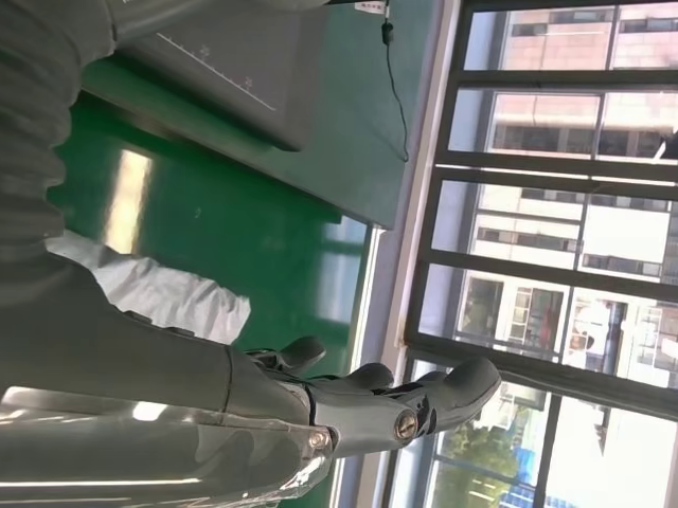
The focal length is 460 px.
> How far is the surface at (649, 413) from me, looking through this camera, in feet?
6.3
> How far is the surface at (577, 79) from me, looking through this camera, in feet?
7.7
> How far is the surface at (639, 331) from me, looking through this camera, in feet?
6.7
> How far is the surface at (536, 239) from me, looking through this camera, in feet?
7.7
